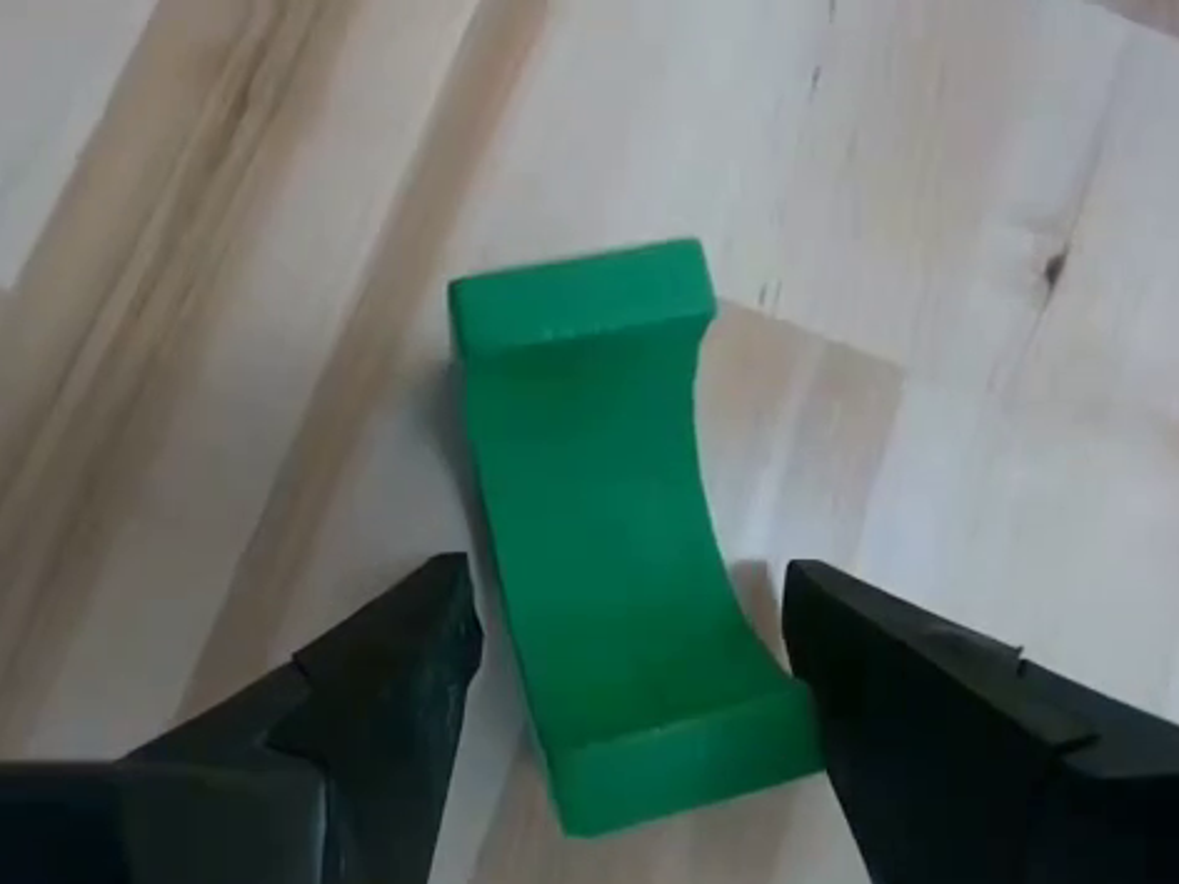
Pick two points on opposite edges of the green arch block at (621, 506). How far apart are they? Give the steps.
True span ≈ 6.4 cm
Edge pixels: (563, 262), (694, 806)
Span in the image = √((694 - 563)² + (806 - 262)²) = 560 px
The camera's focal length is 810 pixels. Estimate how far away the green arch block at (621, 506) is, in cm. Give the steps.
Depth = focal length × true span / span in the image = 810 × 6.4 / 560 = 9.3 cm
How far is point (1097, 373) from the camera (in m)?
0.126
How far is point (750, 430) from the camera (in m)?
0.119
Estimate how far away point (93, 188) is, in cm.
11.4
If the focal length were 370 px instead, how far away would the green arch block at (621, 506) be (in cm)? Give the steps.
Depth = focal length × true span / span in the image = 370 × 6.4 / 560 = 4.2 cm
